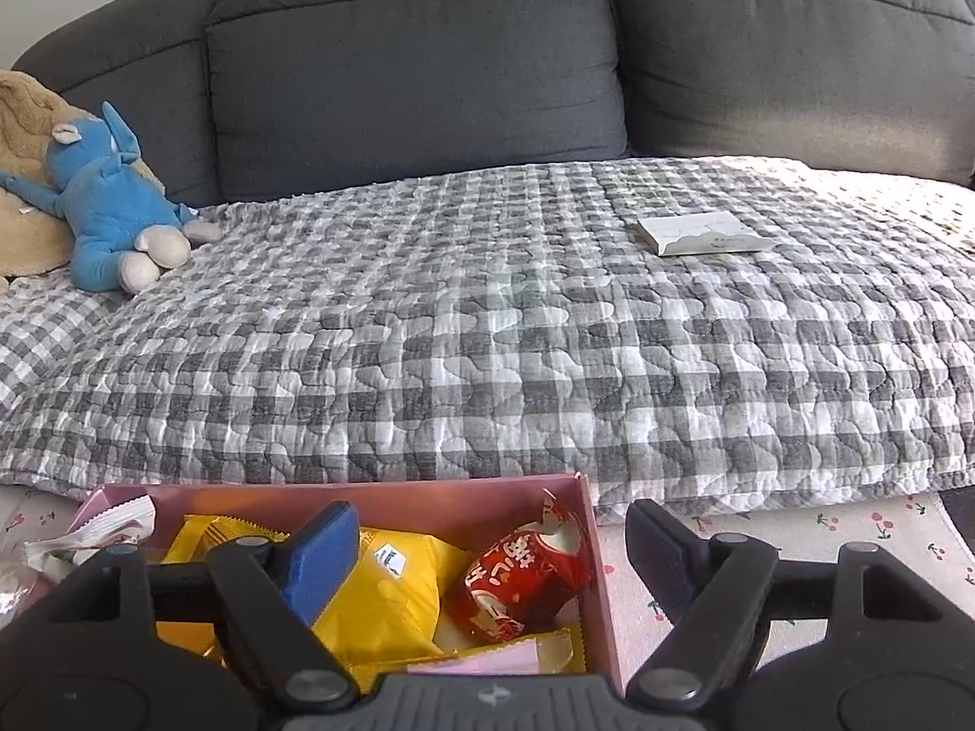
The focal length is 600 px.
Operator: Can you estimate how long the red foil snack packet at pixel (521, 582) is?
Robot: 6.1 centimetres.
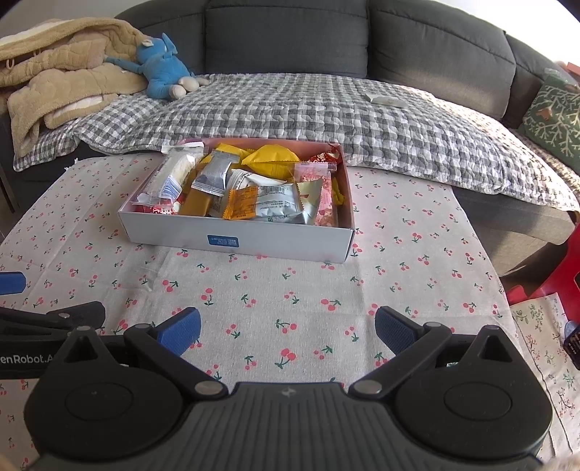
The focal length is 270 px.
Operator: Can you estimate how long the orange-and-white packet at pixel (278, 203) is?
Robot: 7.3 centimetres.
